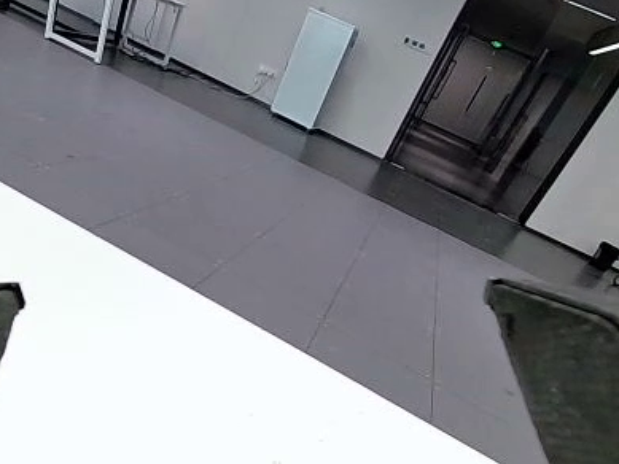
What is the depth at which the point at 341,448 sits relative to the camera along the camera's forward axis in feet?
1.089

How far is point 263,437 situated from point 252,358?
79mm

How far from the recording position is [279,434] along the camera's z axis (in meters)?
0.321

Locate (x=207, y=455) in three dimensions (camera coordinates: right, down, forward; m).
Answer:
(-0.063, 0.138, 0.283)

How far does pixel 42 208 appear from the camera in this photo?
1.483 ft

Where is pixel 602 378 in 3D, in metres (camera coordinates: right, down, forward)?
(0.040, 0.021, 0.068)

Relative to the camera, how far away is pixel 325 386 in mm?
387

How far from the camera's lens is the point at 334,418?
358 millimetres

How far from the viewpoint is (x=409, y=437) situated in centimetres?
37.2

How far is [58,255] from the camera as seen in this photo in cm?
40.1

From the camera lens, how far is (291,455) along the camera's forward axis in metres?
0.310

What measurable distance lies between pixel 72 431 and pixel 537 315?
0.266m

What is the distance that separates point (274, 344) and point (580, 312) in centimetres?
35.5

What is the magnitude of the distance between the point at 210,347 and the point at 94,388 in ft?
0.326

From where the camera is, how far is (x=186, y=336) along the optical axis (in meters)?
0.374

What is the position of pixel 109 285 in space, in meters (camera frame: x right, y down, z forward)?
(-0.168, 0.045, 0.391)

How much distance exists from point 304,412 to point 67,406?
0.164 meters
